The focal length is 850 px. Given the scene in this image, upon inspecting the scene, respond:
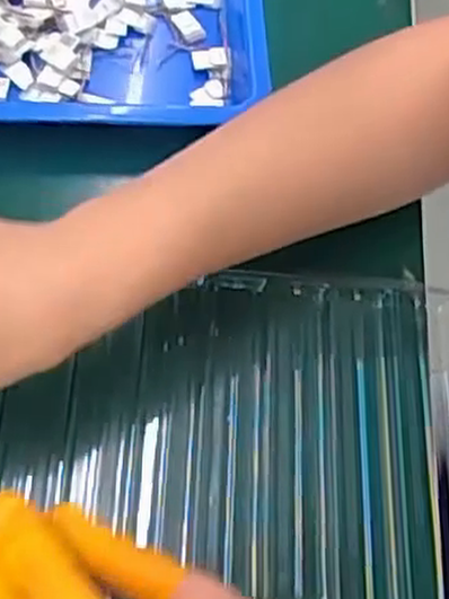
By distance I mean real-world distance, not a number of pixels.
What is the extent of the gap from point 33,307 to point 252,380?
0.587ft

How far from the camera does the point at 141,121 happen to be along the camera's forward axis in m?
0.415

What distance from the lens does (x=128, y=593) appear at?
27.4 centimetres

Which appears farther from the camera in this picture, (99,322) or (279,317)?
(279,317)

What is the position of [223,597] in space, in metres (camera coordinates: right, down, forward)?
(-0.001, 0.094, 0.276)

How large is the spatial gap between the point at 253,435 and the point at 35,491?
4.40 inches

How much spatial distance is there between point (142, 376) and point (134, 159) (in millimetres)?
111

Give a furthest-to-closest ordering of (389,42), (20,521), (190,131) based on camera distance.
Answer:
(190,131)
(389,42)
(20,521)

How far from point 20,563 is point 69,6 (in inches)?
12.02

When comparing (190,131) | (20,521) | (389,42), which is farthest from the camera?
(190,131)

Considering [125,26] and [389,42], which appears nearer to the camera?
[389,42]

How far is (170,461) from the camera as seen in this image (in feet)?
1.403

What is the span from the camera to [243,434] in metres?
0.434

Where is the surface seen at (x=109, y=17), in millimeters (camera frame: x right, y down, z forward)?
(-63, -154, 453)

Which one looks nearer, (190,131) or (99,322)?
(99,322)

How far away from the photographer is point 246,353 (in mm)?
441

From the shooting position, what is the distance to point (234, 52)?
0.453 m

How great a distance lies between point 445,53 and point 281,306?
144 millimetres

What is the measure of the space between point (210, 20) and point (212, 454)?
0.772 ft

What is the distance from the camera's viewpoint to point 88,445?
0.428 m

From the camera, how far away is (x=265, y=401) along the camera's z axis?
0.439 metres

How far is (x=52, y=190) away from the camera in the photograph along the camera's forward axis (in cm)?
44.0

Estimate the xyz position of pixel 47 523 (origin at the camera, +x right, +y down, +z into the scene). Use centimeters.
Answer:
(-5.8, 7.3, 27.9)
